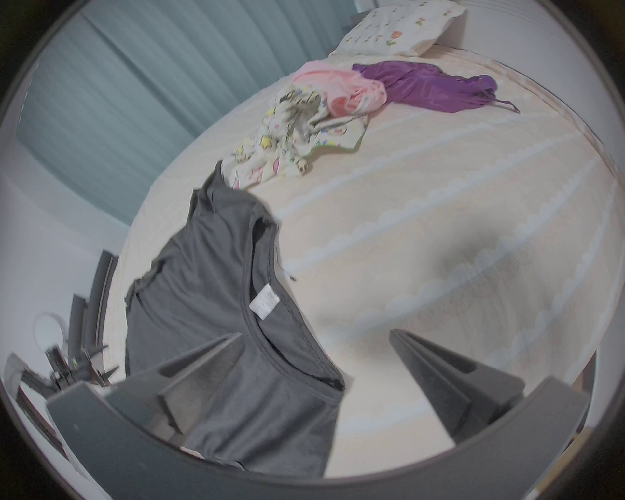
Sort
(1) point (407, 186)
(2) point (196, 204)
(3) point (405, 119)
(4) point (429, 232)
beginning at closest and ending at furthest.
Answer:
(4) point (429, 232) → (1) point (407, 186) → (3) point (405, 119) → (2) point (196, 204)

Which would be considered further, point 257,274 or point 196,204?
point 196,204

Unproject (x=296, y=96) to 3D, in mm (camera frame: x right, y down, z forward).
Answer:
(-24, -232, 200)

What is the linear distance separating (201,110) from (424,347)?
176.1 centimetres

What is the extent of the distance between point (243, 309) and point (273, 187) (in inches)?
6.94

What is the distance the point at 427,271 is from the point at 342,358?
0.100 metres

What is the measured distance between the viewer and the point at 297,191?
219mm

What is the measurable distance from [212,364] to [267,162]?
0.266 metres

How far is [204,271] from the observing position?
222 millimetres

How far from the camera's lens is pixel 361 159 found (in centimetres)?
20.0

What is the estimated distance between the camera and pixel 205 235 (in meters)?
0.260

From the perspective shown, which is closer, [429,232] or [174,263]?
[429,232]

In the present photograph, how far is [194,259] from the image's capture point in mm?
247

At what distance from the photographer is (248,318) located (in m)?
0.163

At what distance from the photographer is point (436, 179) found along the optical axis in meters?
0.148

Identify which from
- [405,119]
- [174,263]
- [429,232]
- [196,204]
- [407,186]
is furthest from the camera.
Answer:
[196,204]

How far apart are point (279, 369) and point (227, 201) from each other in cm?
24.1

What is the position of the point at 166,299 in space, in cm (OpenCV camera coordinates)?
(-27.8, 9.4, 25.3)

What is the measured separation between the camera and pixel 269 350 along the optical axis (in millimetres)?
144

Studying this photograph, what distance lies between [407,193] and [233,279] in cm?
22.0

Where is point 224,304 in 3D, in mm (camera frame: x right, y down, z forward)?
(-107, 65, 186)

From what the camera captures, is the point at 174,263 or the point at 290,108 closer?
the point at 290,108

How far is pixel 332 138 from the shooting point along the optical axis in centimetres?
20.5
